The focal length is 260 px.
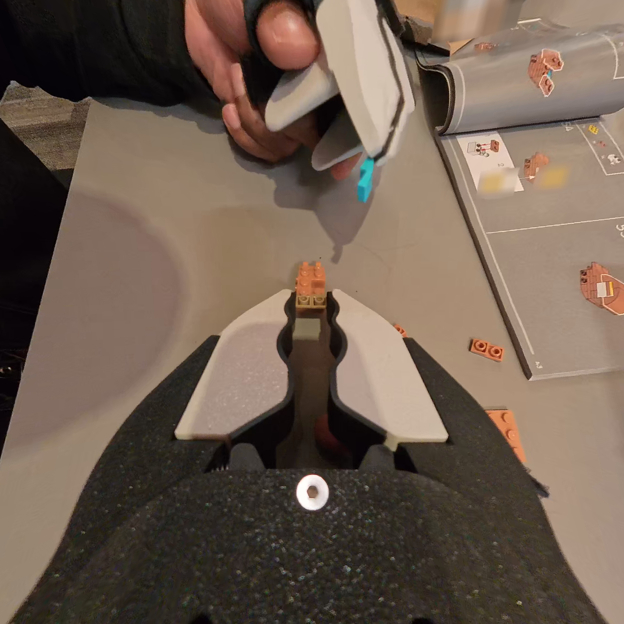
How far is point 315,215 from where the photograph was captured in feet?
0.628

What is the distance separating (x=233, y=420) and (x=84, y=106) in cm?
228.3

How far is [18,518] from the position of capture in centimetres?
13.4

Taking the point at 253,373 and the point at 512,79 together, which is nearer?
the point at 253,373

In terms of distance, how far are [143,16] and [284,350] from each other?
0.266m

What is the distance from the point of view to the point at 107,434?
0.481ft

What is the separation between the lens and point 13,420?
151 millimetres

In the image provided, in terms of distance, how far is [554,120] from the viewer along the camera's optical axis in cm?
20.5

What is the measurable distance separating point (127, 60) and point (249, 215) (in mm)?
163

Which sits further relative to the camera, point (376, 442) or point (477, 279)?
point (477, 279)

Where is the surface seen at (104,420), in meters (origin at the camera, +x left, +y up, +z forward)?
(0.118, -0.062, 0.149)

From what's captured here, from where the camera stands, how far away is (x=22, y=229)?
18.4cm

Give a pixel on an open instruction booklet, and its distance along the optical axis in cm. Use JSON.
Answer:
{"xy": [540, 236], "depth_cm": 17.3}

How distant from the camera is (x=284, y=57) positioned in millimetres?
110

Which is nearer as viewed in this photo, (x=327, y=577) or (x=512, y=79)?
(x=327, y=577)

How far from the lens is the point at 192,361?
8.3 centimetres

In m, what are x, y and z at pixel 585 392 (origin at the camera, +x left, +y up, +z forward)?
(-0.149, -0.044, 0.142)

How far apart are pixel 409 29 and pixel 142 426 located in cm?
35.4
